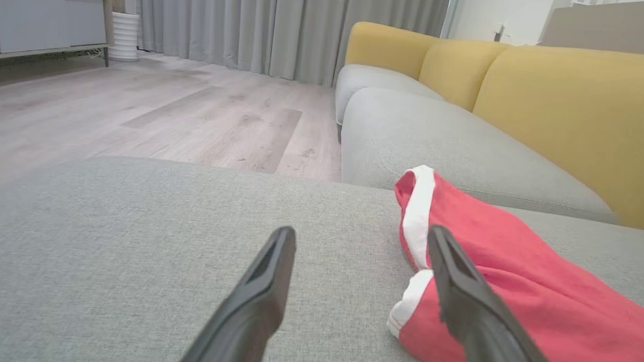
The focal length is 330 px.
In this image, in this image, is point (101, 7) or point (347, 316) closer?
point (347, 316)

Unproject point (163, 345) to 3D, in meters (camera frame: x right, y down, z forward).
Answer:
(-0.089, 0.092, 0.187)

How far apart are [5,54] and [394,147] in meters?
2.09

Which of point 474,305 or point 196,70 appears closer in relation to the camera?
point 474,305

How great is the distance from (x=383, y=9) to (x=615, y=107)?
119.59 inches

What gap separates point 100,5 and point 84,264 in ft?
9.29

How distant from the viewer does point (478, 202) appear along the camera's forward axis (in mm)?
310

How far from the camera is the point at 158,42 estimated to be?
3.59 meters

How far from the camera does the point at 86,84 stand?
6.885 feet

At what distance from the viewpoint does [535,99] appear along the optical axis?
110.9 centimetres

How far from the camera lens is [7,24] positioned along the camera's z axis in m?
1.76

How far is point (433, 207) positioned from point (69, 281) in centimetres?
26.0

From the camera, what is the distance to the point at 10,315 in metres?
0.20

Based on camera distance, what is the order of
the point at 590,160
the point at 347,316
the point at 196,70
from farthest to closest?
the point at 196,70 > the point at 590,160 > the point at 347,316

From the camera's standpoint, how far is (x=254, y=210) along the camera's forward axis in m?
0.33

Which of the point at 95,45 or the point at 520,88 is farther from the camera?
the point at 95,45

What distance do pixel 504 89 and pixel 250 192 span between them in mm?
1331

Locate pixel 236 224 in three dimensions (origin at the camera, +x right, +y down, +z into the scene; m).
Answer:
(-0.076, 0.039, 0.307)

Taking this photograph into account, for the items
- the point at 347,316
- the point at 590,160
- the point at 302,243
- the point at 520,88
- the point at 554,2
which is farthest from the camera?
the point at 554,2

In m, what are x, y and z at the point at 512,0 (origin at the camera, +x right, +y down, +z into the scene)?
(1.175, -1.127, 2.016)

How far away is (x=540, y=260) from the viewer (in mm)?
244

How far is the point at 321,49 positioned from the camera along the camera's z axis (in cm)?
355.2

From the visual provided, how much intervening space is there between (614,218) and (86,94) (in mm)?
2339
